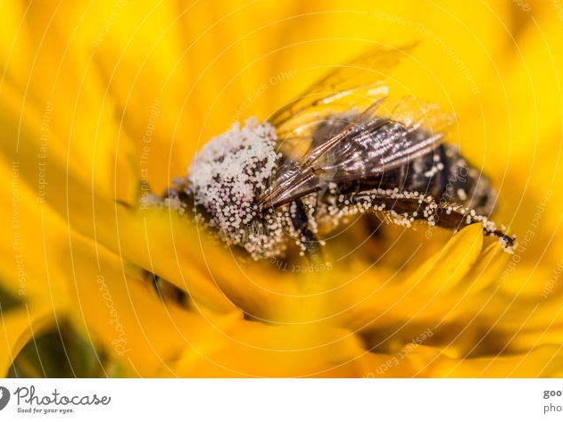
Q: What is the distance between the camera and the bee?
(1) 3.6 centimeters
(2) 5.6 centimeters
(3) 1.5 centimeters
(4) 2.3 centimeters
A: 1
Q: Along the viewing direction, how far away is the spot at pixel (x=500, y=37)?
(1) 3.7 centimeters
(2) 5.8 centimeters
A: 1
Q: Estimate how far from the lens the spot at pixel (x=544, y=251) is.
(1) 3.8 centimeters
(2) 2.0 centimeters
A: 1
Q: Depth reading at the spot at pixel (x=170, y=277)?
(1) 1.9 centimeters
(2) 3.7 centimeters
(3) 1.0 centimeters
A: 2
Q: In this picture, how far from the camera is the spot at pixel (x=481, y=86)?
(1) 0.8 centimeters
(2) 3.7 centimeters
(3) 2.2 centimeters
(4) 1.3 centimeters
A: 2
